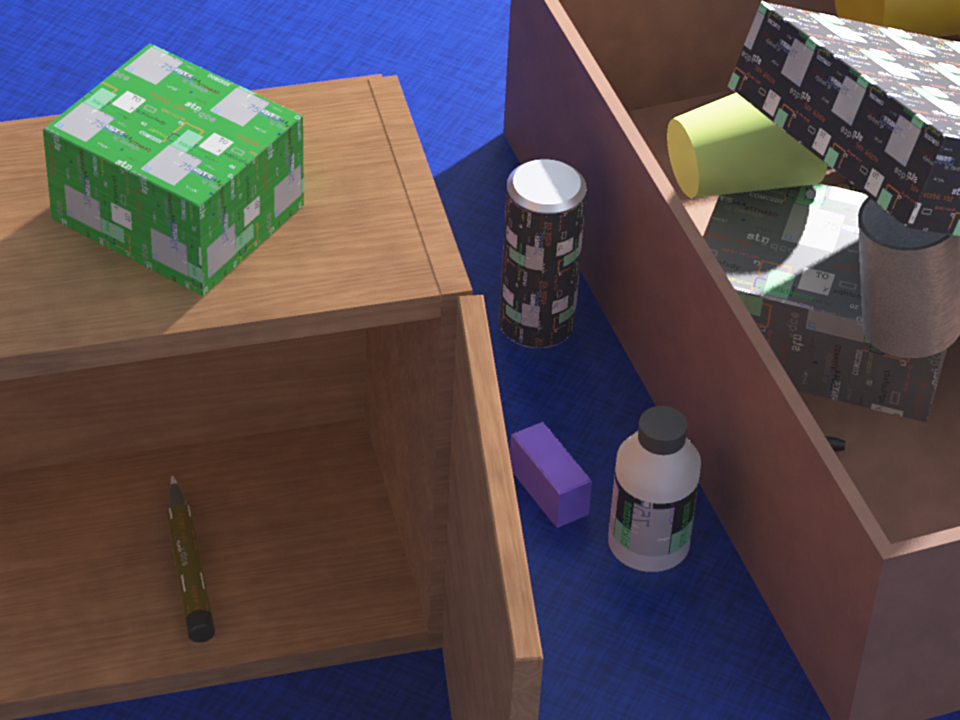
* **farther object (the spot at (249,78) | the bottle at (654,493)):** The spot at (249,78).
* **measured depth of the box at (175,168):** 5 feet.
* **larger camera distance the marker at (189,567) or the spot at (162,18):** The spot at (162,18).
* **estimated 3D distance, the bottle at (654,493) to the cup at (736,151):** 1 foot.
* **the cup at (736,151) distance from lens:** 6 feet.
